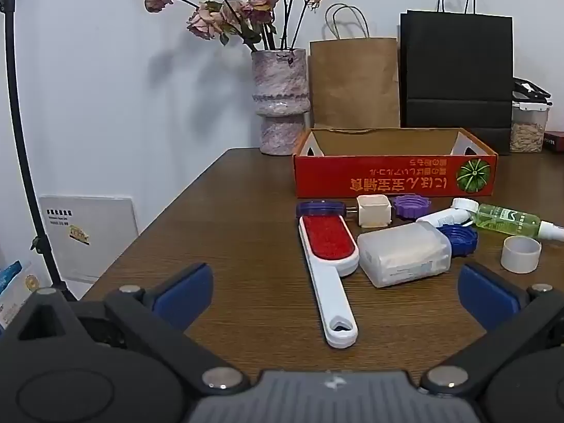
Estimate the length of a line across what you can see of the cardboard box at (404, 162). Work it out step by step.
True size ≈ 32.5 cm
Endpoints: (293, 163), (496, 162)
Size in pixels = √((496 - 293)² + (163 - 162)²) = 203 px
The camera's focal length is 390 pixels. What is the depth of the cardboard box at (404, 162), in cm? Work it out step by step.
Distance from the camera = focal length × true size / size in pixels = 390 × 32.5 / 203 = 62.4 cm
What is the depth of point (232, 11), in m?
0.786
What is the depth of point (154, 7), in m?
0.730
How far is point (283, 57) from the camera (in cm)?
79.8
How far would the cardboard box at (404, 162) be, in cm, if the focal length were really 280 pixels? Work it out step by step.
Distance from the camera = focal length × true size / size in pixels = 280 × 32.5 / 203 = 44.8 cm
